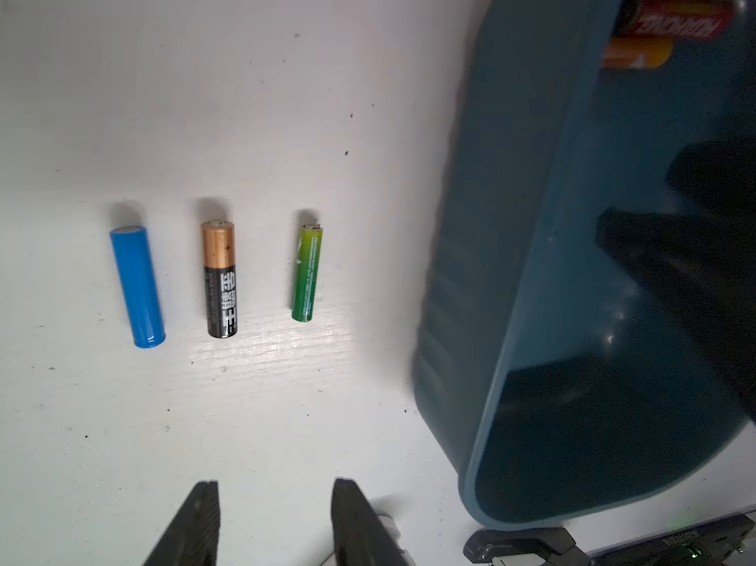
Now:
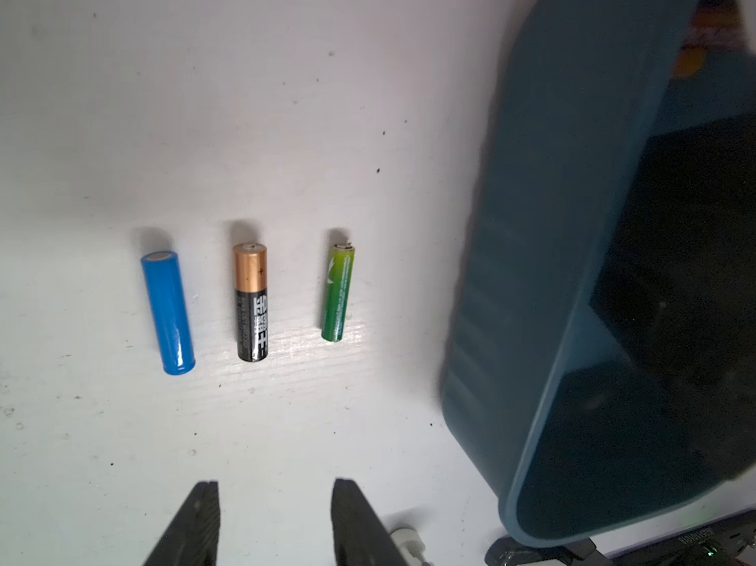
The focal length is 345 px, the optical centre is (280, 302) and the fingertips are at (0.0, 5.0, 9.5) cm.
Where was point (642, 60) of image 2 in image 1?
[576, 46]
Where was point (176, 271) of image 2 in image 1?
[145, 246]
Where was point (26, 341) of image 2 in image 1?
[1, 310]
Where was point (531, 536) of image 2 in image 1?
[492, 518]
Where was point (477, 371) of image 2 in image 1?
[444, 358]
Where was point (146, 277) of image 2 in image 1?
[115, 250]
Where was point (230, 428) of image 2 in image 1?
[202, 405]
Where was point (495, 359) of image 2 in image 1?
[458, 342]
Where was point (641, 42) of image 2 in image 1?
[575, 29]
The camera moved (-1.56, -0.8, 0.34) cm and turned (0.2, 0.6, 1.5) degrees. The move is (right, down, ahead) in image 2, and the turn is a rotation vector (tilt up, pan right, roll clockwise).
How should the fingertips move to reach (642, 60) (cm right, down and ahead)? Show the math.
Match in image 1: (576, 46)
Lens distortion: small
With the camera's turn undone = (576, 46) rotated by (-0.2, -0.6, -1.5) degrees = (562, 43)
Parallax in x = 562 − 642 = -80 px
Pixels from centre = 562 − 280 = 282 px
Depth = (focal length × move right − pixels from centre × move ahead) / parallax = (345 × (-1.56) − 282 × 0.34) / (-80) = (-538.2 − 95.88) / (-80) = -634.08 / (-80) = 7.9 cm
Right of the camera ≈ 8.4 cm
Down from the camera ≈ -5.2 cm
From the fingertips = (right, down, depth) − fingertips = (8.4, -5.2, 7.9) − (0.0, 5.0, 9.5) = (8.4, -10.2, -1.6) cm
Would the fingertips close on that exact spot? no
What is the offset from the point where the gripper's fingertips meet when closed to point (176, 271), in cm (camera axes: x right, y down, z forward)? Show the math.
Match in image 1: (145, 246)
Lens distortion: small
With the camera's turn undone = (145, 246) rotated by (-0.2, -0.6, -1.5) degrees = (139, 251)
Parallax in x = 139 − 176 = -37 px
Pixels from centre = 139 − 280 = -141 px
Depth = (focal length × move right − pixels from centre × move ahead) / parallax = (345 × (-1.56) − (-141) × 0.34) / (-37) = (-538.2 − (-47.94)) / (-37) = -490.26 / (-37) = 13.3 cm
Right of the camera = (x − centre x) × depth / focal length = (176 − 280) × 13.3 / 345 = -4.0 cm
Down from the camera = (y − centre y) × depth / focal length = (271 − 302) × 13.3 / 345 = -1.2 cm
From the fingertips = (right, down, depth) − fingertips = (-4.0, -1.2, 13.3) − (0.0, 5.0, 9.5) = (-4.0, -6.2, 3.8) cm
Would the fingertips close on that exact spot? no
